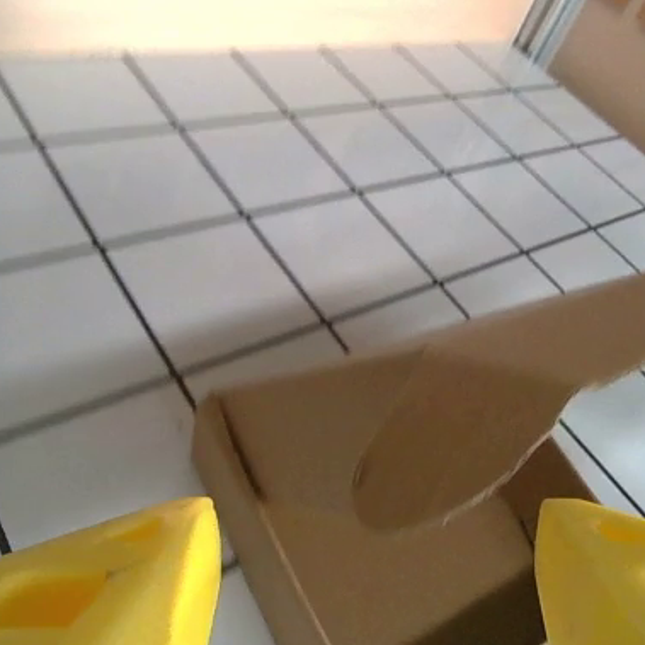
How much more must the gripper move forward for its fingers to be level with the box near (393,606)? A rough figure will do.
5 inches

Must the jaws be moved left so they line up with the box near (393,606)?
Nope

